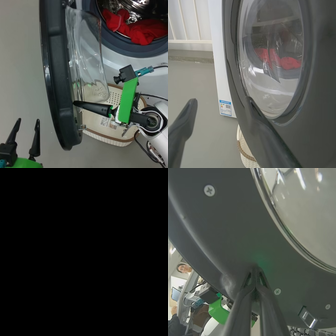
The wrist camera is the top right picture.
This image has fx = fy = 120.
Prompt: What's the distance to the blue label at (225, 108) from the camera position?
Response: 63.8 cm

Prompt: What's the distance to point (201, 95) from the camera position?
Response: 81.4 cm

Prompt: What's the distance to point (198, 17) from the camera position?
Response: 103.5 cm

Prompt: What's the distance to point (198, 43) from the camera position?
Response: 116.2 cm

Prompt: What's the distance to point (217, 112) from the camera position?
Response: 70.7 cm

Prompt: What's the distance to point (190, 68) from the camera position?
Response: 111.5 cm

